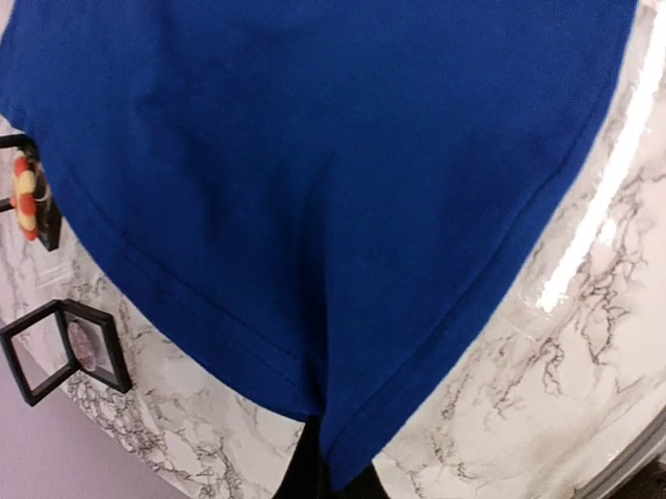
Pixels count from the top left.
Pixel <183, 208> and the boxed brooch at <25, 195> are 153 mm apart.
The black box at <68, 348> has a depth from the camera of 247 mm.
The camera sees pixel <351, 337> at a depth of 138 mm.
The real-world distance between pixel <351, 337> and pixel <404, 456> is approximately 101 mm.
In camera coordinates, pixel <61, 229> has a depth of 226 mm.
